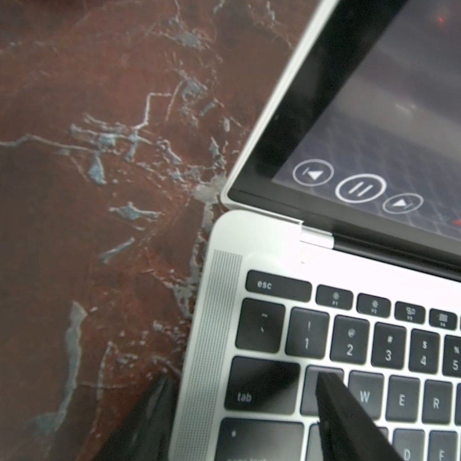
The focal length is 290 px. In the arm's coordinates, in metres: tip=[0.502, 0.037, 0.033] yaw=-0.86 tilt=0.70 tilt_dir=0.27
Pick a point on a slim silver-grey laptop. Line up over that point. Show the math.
Slim silver-grey laptop: at (432, 251)
Where the gripper would land: (243, 382)
Gap right in the image: about 0.070 m
Gap up in the image: about 0.041 m
Image right, in the arm's axes = (cos(yaw), sin(yaw)) = (cos(-0.86), sin(-0.86)) = (0.652, -0.758)
Image up, in the arm's axes = (-sin(yaw), cos(yaw)) = (0.758, 0.652)
Move = gap right * image right + gap up * image up = 0.070 * (0.652, -0.758) + 0.041 * (0.758, 0.652) = (0.077, -0.026) m
New position = tip + move = (0.502, 0.037) + (0.077, -0.026) = (0.579, 0.011) m
Length of the move = sqrt(0.077^2 + (-0.026)^2) = 0.081 m
Lined up before moving (within 0.02 m)? 0.081 >= 0.02, so no
